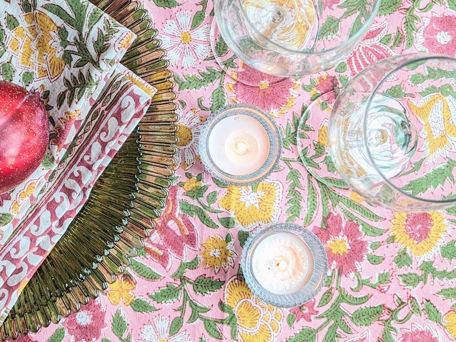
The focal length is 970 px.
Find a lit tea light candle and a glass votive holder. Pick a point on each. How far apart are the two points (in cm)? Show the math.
Lit tea light candle: at (240, 143), depth ≈ 62.6 cm
Glass votive holder: at (285, 264), depth ≈ 61.5 cm
Gap across the image ≈ 8.1 cm
Depth gap = 62.6 − 61.5 = 1.1 cm
Total distance = √(gap across the image² + depth gap²) = √(8.1² + 1.1²) = 8.2 cm
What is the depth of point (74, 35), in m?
0.578
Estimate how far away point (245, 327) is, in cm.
61.5
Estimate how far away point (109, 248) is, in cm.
58.4
